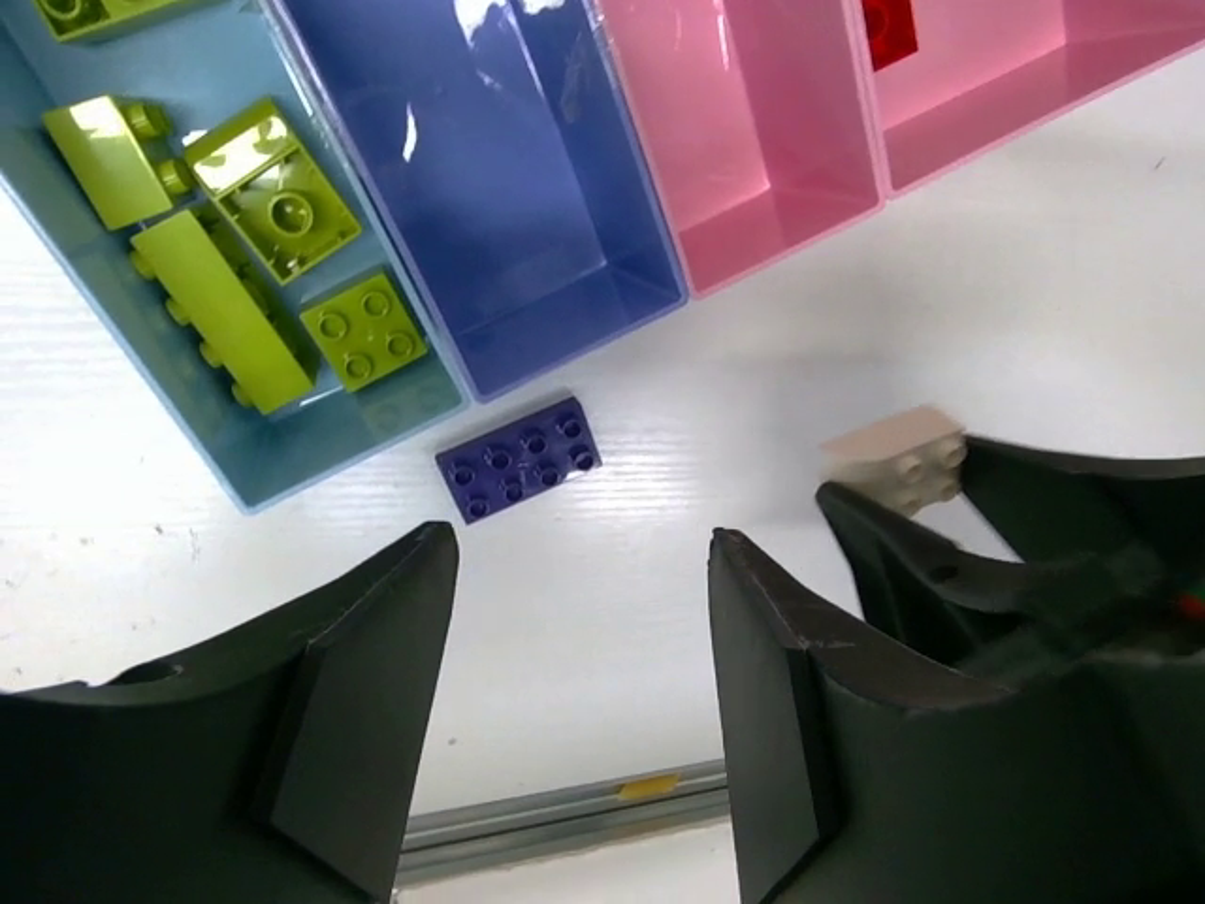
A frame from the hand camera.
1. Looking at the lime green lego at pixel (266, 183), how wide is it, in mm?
Measured across, the lime green lego at pixel (266, 183) comes to 31 mm.
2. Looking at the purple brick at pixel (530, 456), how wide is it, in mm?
Measured across, the purple brick at pixel (530, 456) comes to 32 mm.
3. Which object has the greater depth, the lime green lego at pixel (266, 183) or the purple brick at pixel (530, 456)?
In terms of distance to the camera, between the lime green lego at pixel (266, 183) and the purple brick at pixel (530, 456) the larger belongs to the purple brick.
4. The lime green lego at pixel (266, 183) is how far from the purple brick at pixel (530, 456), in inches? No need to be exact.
The lime green lego at pixel (266, 183) lies at a distance from the purple brick at pixel (530, 456) of about 5 in.
